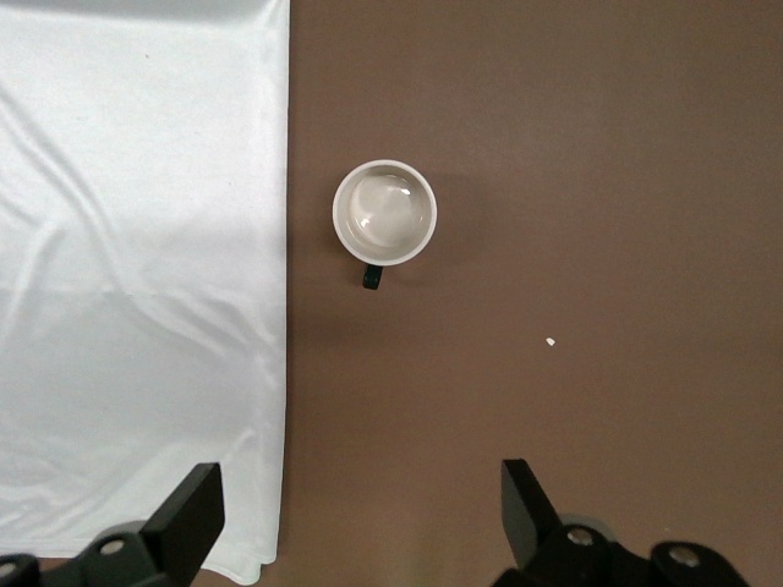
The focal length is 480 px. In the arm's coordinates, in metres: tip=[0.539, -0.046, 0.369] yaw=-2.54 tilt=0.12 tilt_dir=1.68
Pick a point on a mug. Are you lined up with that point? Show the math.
Mug: pixel (385, 213)
Going straight down, the gripper lands at: (399, 276)
Error right in the image ≈ -0.013 m
Error up in the image ≈ 0.070 m
Image right, in the arm's axes = (cos(yaw), sin(yaw)) = (cos(-2.54), sin(-2.54)) = (-0.824, -0.566)
Image up, in the arm's axes = (-sin(yaw), cos(yaw)) = (0.566, -0.824)
Move = error right · image right + error up · image up = -0.013 · (-0.824, -0.566) + 0.070 · (0.566, -0.824) = (0.050, -0.050) m
New position = tip + move = (0.539, -0.046) + (0.050, -0.050) = (0.589, -0.096) m
Distance to move = √(0.050² + (-0.050)²) = 0.071 m
Lined up (within 0.02 m)? 0.071 ≥ 0.02, so no
